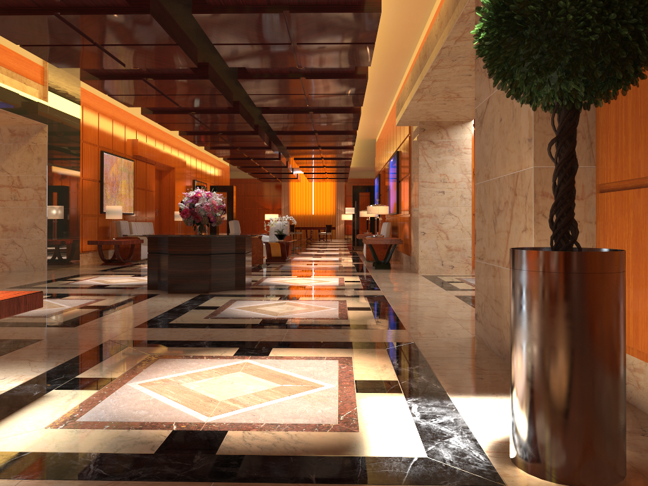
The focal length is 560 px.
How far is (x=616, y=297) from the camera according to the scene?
1.90 meters

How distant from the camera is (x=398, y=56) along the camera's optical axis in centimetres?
1097

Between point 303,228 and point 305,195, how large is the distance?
5.61 m

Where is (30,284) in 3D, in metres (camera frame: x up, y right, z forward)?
(-0.93, -4.27, 8.14)

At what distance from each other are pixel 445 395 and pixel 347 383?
1.76ft

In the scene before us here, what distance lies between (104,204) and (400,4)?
327 inches

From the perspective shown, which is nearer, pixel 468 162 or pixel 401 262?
pixel 468 162

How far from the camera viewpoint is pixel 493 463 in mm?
2053

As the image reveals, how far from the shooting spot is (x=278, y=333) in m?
4.49

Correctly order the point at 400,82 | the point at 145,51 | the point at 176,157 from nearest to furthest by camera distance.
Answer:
1. the point at 145,51
2. the point at 400,82
3. the point at 176,157

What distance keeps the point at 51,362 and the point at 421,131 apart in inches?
306

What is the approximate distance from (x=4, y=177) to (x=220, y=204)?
5.31m

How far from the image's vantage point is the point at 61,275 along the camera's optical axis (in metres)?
9.55

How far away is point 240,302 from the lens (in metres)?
6.32

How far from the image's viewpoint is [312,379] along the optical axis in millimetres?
3166

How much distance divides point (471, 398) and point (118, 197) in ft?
41.5

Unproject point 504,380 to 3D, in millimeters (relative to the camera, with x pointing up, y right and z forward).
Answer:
(-899, 1014, 3149)

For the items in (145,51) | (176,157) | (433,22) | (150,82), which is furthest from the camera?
(176,157)

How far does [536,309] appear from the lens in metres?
1.94

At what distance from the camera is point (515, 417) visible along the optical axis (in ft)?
6.69

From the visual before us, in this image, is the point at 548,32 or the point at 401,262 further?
the point at 401,262

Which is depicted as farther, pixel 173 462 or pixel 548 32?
pixel 173 462

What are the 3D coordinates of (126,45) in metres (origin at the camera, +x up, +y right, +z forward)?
(2.36, -2.67, 7.56)
